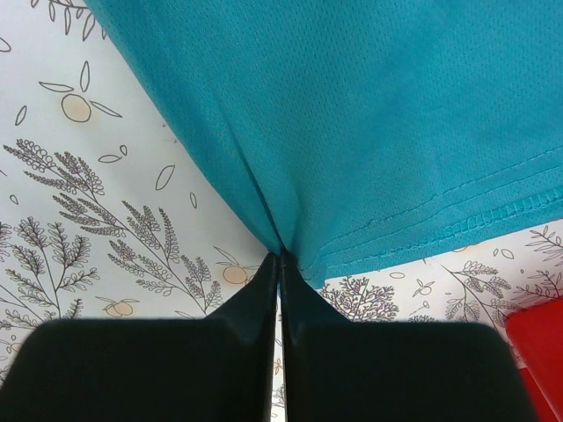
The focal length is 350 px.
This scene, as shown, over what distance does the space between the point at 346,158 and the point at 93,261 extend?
115 mm

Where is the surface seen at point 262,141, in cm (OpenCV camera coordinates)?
(-0.7, -2.5, 11.9)

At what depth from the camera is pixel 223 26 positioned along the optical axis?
9.8 cm

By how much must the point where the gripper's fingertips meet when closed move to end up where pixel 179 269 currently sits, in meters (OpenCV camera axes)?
(-0.044, 0.005, 0.004)

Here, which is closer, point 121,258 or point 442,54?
point 442,54

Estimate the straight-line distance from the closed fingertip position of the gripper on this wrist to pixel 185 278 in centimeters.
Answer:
4.4

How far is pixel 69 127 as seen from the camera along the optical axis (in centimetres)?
11.4

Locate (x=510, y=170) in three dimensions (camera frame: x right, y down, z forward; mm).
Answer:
(86, -17, 128)

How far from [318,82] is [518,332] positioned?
0.161m

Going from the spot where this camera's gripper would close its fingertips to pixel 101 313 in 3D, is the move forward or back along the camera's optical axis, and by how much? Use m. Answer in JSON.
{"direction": "forward", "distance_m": 0.019}

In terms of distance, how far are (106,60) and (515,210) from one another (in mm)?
157

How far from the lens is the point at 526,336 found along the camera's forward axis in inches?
6.62

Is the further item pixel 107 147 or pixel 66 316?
pixel 66 316

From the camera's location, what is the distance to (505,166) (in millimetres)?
128

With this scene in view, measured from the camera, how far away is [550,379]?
15.1 cm

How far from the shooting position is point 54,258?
0.481 feet

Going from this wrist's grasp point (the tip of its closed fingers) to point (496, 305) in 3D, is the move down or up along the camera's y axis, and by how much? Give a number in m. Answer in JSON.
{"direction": "down", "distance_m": 0.028}

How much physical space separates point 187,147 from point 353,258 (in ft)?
0.272

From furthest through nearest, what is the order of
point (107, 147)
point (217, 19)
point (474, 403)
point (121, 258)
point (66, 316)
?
point (66, 316)
point (121, 258)
point (107, 147)
point (217, 19)
point (474, 403)

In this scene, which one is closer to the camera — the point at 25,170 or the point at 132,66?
the point at 132,66

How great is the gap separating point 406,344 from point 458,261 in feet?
0.470

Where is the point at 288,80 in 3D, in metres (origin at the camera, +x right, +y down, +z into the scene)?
(0.002, -0.042, 0.107)

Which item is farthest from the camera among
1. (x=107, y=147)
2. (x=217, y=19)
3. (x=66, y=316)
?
(x=66, y=316)

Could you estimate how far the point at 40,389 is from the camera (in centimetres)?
3.0

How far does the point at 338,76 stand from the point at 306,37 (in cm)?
1.5

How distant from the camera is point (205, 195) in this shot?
0.131 meters

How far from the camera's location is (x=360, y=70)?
10.5cm
